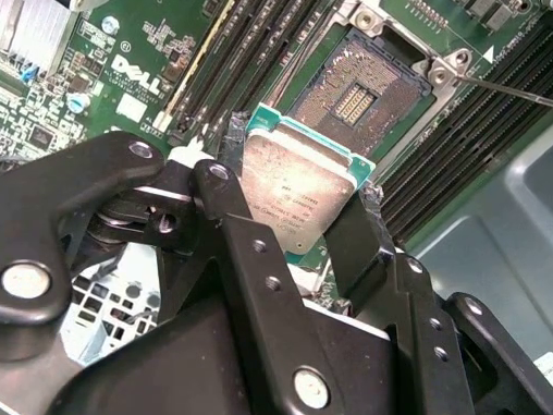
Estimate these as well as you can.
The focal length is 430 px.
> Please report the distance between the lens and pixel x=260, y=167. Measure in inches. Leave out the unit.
5.7
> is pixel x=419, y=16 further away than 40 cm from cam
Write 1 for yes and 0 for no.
0
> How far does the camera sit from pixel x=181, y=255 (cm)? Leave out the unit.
11.5
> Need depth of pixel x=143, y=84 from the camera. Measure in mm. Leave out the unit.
218
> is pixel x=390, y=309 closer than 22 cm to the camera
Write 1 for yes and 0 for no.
1
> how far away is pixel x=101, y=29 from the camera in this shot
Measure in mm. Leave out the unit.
204
